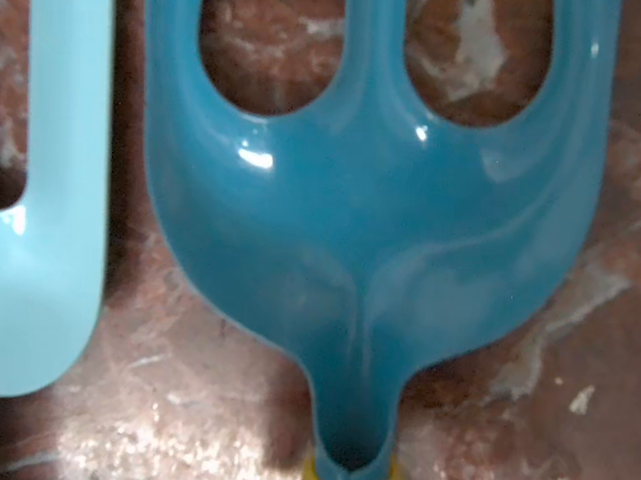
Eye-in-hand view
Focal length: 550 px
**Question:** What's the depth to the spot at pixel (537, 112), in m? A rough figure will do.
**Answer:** 0.08

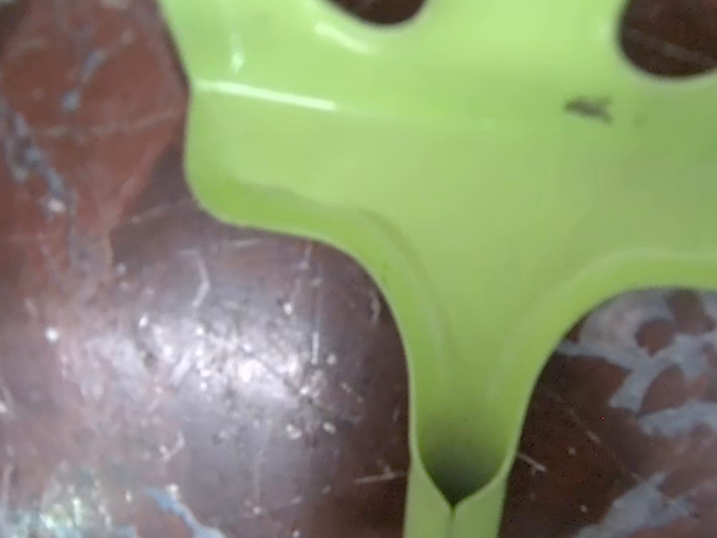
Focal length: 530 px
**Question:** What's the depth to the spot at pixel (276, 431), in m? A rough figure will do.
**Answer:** 0.09

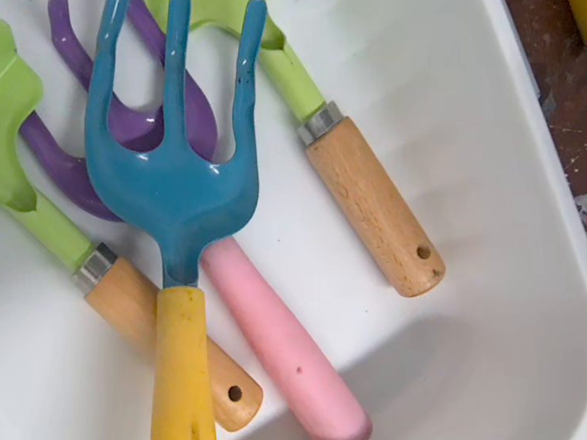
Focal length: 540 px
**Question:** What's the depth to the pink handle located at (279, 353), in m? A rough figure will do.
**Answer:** 0.22

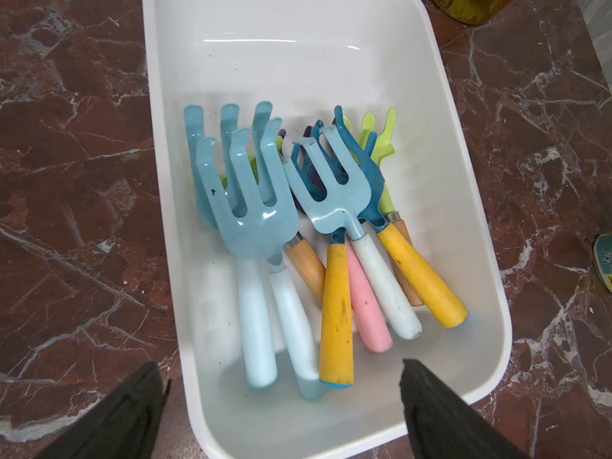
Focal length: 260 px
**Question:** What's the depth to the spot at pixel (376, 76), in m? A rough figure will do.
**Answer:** 0.30

